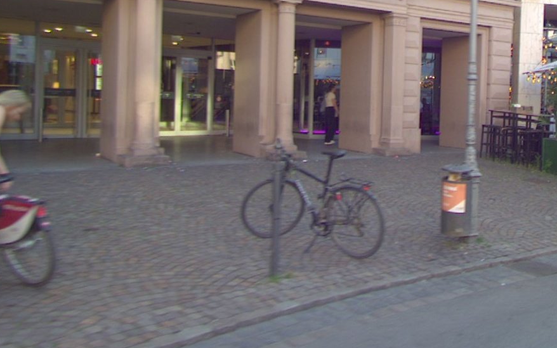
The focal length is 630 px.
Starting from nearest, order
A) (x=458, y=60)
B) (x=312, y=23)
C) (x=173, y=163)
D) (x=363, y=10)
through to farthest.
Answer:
(x=173, y=163)
(x=363, y=10)
(x=312, y=23)
(x=458, y=60)

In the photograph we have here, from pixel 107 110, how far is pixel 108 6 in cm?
199

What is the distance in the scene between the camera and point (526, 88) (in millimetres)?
17126

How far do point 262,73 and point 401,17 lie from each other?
11.7 ft

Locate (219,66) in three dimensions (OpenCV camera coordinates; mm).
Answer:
(-1850, -3316, 20592)

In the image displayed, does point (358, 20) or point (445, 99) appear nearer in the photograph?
point (358, 20)

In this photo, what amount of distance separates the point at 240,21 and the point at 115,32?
3.04m

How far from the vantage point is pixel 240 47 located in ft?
47.8

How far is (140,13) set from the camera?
11930 mm

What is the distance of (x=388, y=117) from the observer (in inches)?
581

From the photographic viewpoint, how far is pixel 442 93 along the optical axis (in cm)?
1766

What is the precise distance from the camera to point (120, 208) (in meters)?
8.47

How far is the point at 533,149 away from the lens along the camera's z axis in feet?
42.5

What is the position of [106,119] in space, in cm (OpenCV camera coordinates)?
(-333, -107, 1322)

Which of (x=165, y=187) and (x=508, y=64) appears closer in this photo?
(x=165, y=187)

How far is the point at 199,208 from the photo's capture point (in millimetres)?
8413

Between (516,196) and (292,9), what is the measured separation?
6201 millimetres

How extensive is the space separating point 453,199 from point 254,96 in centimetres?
800

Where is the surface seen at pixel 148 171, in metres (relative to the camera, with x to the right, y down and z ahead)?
(-2.19, -0.06, 11.43)

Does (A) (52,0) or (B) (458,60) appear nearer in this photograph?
(A) (52,0)

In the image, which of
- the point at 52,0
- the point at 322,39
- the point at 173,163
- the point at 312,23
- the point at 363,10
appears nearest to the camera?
the point at 173,163

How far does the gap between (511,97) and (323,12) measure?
6155mm

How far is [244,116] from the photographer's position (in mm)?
14472
